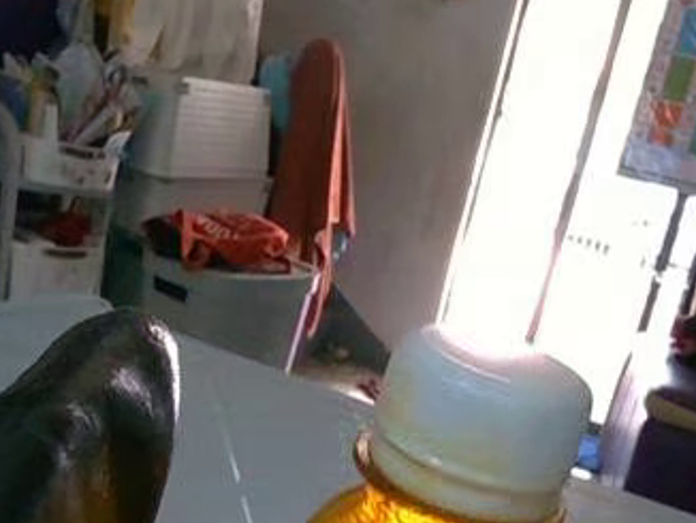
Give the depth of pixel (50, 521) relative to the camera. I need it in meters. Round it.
0.06
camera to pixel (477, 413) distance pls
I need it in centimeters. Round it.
9
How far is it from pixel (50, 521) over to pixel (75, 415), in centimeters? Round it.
1
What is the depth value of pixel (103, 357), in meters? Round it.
0.08
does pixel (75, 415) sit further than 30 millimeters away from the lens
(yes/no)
yes
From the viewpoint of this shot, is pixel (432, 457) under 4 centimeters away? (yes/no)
no
